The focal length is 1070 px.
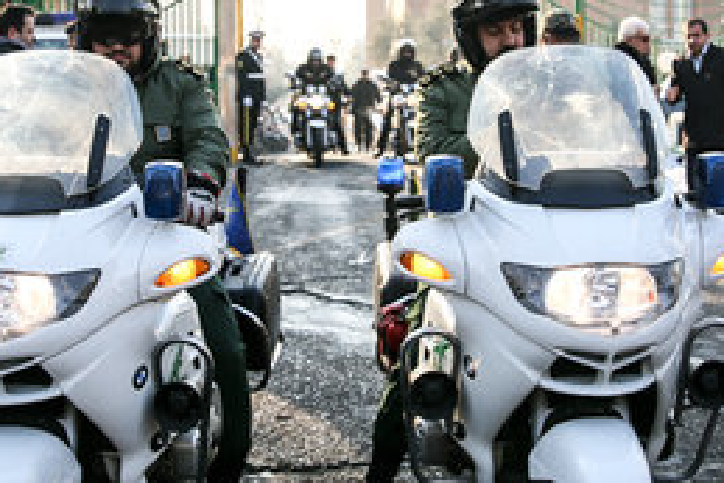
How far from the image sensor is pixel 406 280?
373 cm

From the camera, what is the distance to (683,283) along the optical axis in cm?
276

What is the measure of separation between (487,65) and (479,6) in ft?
0.90

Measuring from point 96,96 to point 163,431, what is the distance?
992mm

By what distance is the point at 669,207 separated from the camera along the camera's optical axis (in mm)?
2856

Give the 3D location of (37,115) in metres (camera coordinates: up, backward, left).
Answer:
(0.36, -3.04, 0.92)

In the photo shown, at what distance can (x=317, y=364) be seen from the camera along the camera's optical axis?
5.81m

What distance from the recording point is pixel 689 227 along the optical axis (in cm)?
290

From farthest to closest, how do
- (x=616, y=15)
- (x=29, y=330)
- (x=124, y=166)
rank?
(x=616, y=15), (x=124, y=166), (x=29, y=330)

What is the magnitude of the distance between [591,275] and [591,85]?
69 centimetres

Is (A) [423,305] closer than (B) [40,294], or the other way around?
(B) [40,294]

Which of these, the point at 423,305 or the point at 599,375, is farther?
the point at 423,305

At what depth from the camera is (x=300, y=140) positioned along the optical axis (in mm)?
18668

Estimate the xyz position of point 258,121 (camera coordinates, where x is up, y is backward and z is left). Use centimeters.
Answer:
(206, -1815, 176)

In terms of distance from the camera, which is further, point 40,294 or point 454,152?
point 454,152

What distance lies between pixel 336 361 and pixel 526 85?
9.94ft

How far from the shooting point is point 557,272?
268 cm

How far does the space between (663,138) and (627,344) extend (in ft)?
2.26

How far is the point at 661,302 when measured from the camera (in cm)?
270

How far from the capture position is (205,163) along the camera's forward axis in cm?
372

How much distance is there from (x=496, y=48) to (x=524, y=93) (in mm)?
624

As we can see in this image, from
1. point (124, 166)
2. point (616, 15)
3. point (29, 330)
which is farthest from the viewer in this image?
point (616, 15)

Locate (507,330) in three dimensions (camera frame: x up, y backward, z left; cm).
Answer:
(-23, -280, -38)
